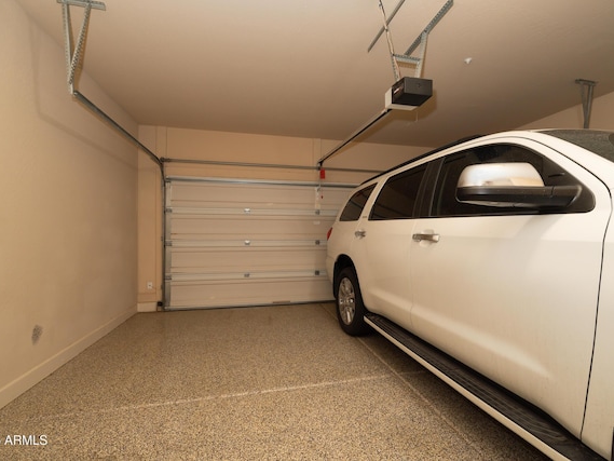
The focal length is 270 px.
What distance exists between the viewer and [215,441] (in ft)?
5.11

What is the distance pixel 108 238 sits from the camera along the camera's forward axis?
3.41 m

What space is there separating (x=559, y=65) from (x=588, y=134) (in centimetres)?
198

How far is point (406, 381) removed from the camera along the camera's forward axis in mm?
2152

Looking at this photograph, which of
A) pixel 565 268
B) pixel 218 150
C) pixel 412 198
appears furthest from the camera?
pixel 218 150

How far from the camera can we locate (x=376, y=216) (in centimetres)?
259

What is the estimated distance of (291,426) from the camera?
166 centimetres

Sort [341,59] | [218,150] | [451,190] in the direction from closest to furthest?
[451,190]
[341,59]
[218,150]

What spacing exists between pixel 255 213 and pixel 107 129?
2207mm

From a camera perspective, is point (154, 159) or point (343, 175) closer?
point (154, 159)

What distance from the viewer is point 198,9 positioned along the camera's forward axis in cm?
204

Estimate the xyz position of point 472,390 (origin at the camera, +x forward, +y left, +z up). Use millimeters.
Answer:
(1341, -845, -814)

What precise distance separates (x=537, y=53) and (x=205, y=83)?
3320 mm

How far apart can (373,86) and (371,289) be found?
2.31 meters

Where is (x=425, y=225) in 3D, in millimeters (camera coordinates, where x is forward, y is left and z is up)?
(1826, -823, 38)

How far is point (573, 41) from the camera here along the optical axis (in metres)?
2.19

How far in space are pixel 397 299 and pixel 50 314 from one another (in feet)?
9.73

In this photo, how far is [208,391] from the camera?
206 cm

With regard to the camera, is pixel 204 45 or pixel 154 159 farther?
pixel 154 159

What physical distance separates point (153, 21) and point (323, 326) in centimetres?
351

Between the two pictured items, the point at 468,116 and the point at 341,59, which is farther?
the point at 468,116

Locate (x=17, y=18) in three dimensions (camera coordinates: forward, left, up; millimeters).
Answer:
(2075, 2142, 1572)

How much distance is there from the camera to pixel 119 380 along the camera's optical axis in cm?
224
